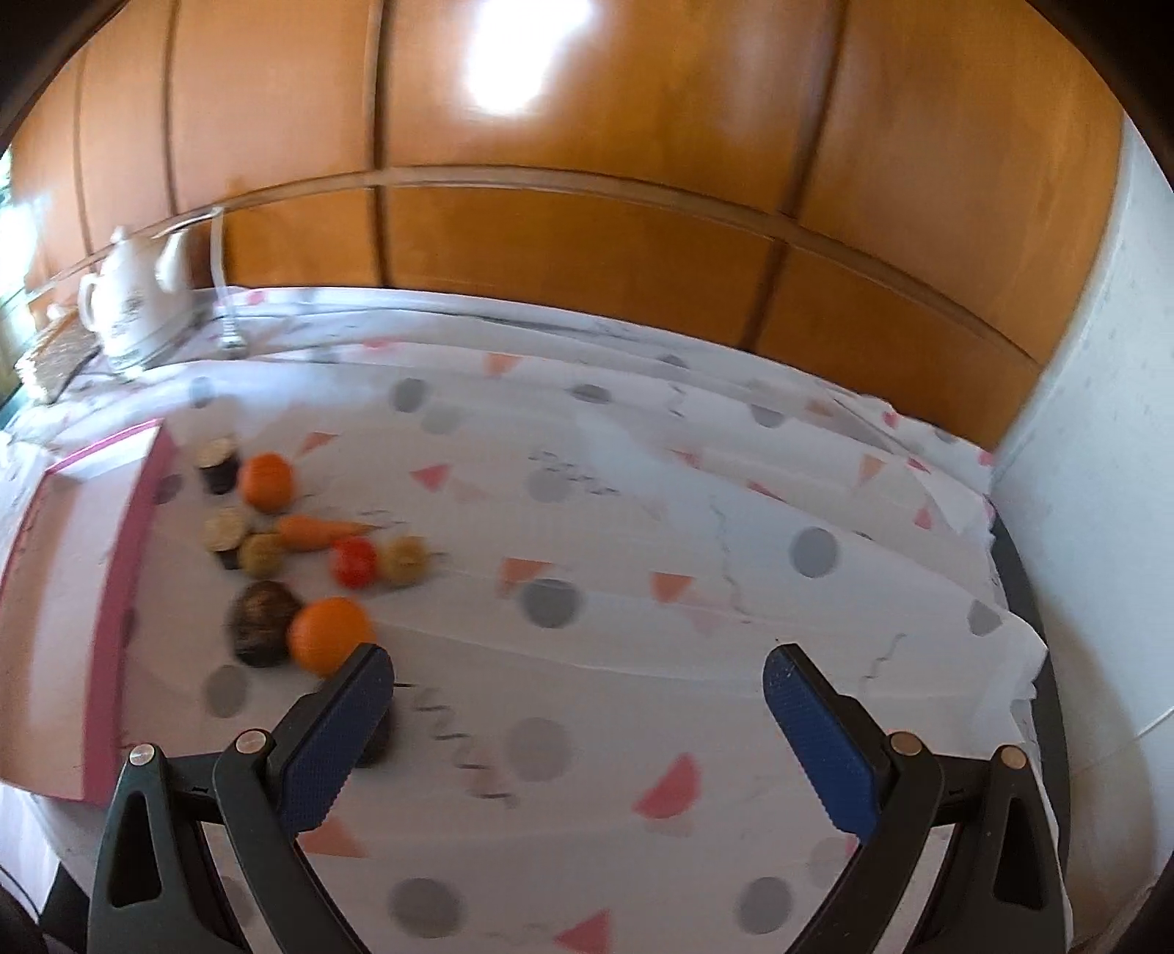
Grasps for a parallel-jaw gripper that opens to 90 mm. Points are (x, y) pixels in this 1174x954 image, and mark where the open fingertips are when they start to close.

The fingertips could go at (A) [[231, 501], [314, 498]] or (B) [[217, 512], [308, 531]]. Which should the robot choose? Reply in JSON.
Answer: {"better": "A", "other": "slips"}

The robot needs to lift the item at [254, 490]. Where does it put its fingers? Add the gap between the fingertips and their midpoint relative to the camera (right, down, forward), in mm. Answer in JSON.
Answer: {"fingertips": [[235, 495], [315, 492]], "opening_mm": 65, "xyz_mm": [-200, -12, 249]}

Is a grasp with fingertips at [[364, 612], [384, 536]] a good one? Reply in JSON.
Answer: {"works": true}

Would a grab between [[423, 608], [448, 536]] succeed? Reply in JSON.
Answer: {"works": false, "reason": "slips"}

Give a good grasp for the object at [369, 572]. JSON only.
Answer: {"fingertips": [[379, 605], [385, 538]]}

